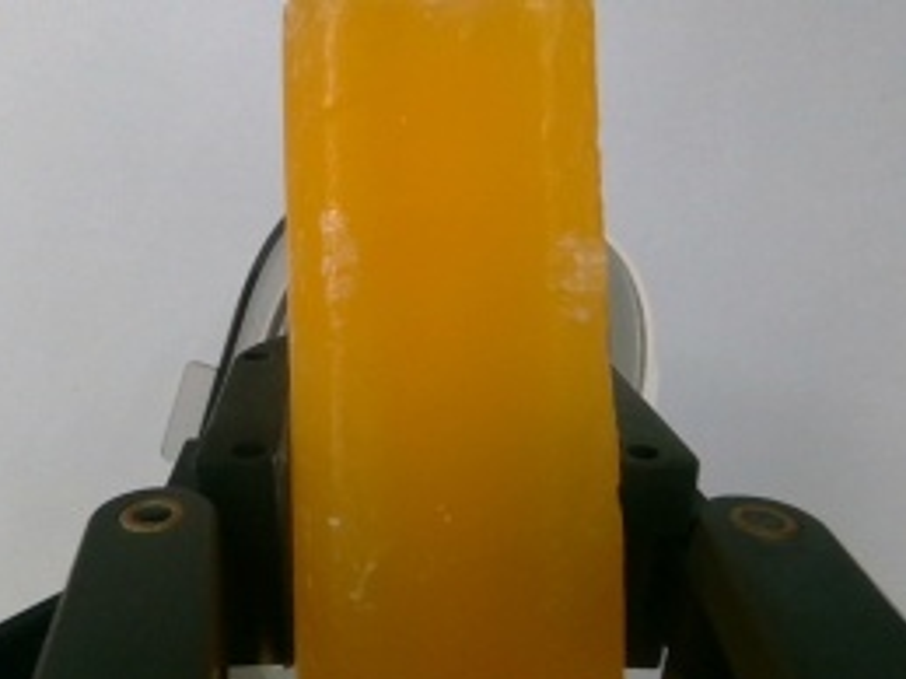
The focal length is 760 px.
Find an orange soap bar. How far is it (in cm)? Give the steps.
Position in the image: (453, 411)
Edges: (291, 422), (612, 417)
Apparent size = sqrt((612 - 291)**2 + (422 - 417)**2) = 321 px
Physical size ~ 3.3 cm
Depth = focal length * physical size / apparent size = 760 * 3.3 / 321 = 7.8 cm
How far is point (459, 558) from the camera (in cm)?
7.4
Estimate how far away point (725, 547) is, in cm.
7.2
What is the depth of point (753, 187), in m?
0.20
